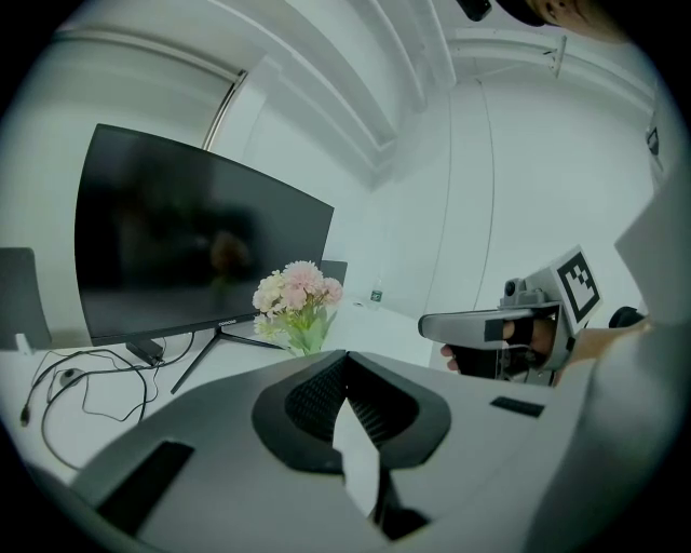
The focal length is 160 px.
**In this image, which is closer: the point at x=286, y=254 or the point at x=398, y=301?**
Going with the point at x=286, y=254.

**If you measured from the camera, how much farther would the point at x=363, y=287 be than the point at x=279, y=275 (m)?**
Estimated 0.945 m.

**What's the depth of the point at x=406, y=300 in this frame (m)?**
Maybe 1.078 m.

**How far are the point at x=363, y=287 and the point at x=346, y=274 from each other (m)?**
roughly 0.195 m

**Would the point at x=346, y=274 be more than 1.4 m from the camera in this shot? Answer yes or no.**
No

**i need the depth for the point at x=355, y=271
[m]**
Roughly 1.168 m from the viewpoint.

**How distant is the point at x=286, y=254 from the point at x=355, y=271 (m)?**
Roughly 0.775 m.

